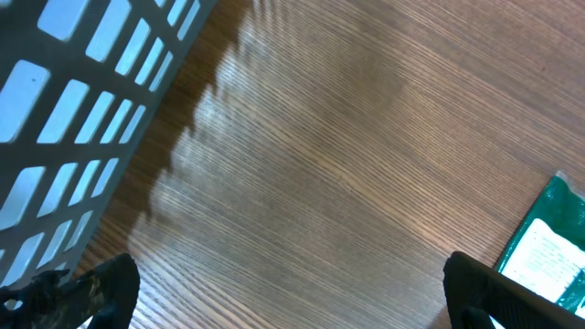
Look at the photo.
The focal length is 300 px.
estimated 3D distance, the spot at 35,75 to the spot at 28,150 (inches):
1.4
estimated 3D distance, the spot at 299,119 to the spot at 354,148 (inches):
2.0
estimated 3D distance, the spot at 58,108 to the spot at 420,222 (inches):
9.8
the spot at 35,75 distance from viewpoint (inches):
4.5
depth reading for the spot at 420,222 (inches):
9.5
